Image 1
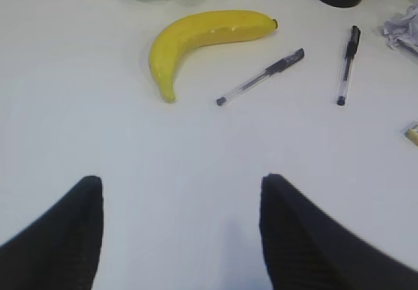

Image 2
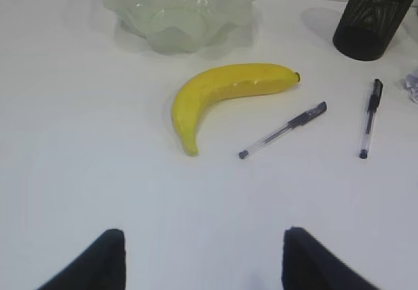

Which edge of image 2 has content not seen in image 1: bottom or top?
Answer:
top
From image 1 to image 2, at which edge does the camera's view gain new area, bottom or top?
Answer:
top
